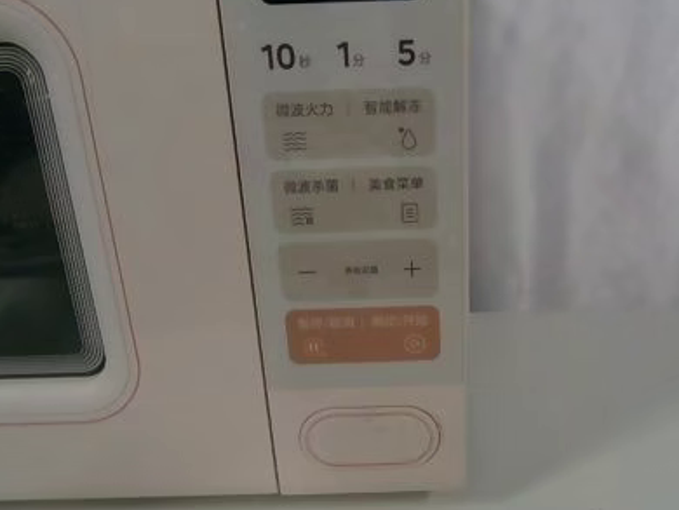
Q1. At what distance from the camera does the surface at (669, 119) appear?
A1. 514 millimeters

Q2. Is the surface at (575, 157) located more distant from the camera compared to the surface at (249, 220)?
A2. yes

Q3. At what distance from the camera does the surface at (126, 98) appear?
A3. 244 millimeters

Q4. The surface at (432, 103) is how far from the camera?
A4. 233 millimeters

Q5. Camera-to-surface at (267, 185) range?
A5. 247 millimeters

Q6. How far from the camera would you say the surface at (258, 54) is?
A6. 234 millimeters

